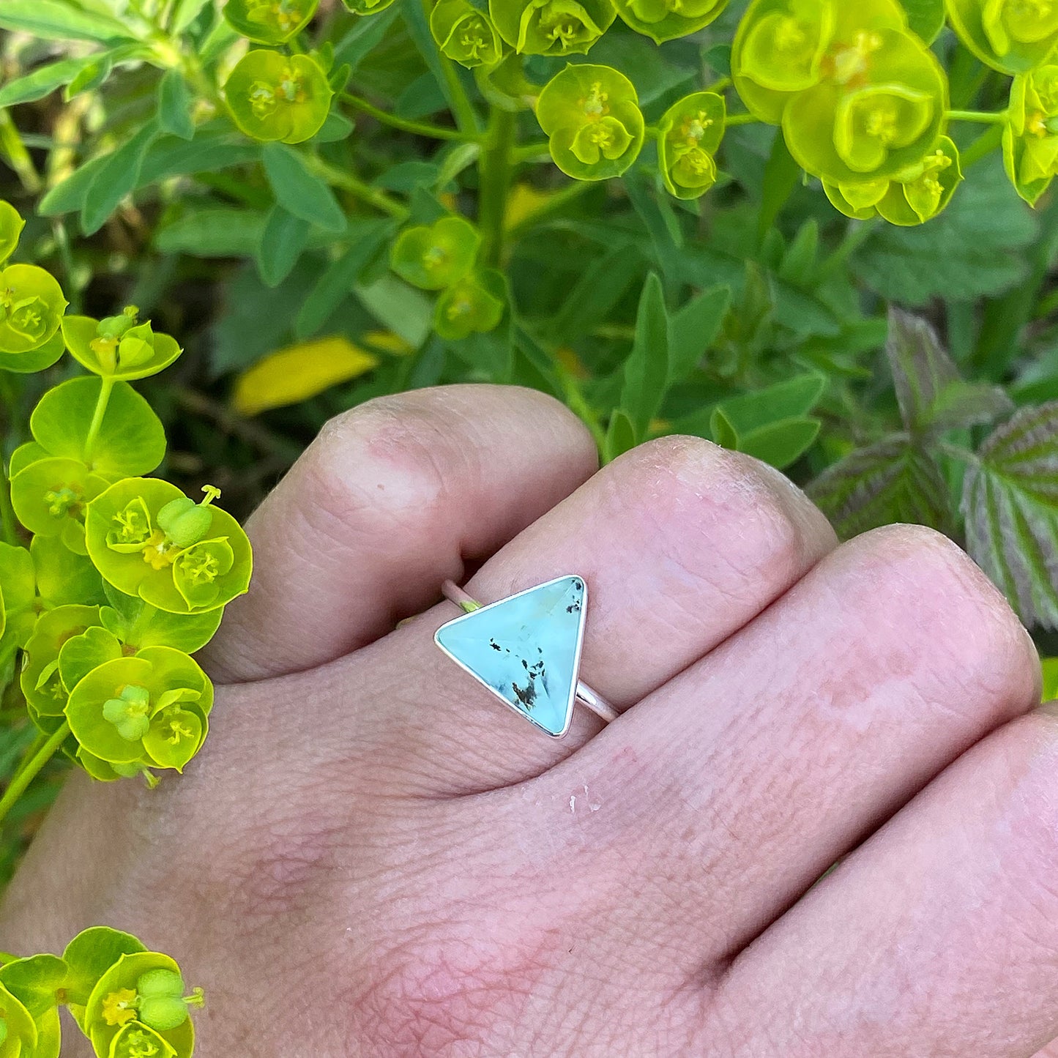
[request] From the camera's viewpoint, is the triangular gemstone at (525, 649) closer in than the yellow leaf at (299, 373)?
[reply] yes
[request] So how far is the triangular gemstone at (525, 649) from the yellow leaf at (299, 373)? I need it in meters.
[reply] Somewhere around 0.113 meters.
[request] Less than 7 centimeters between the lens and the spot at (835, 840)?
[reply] no
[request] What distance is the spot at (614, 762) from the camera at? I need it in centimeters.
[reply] It's about 15.3 centimeters away.
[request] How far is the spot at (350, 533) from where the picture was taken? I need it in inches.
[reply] Approximately 6.3 inches.
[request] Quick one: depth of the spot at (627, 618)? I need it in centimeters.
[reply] 15.5 centimeters.
